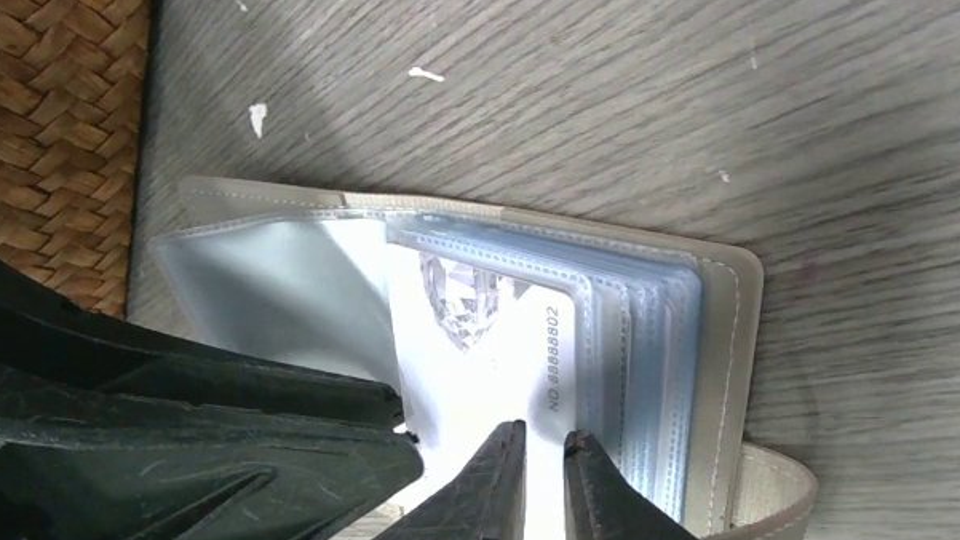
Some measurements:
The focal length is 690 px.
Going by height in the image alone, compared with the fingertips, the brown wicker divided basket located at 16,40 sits higher.
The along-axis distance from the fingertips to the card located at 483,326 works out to 2.4 centimetres.
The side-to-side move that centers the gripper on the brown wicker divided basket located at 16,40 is 12.8 centimetres left.
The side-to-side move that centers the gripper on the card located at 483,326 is 1.4 centimetres left.
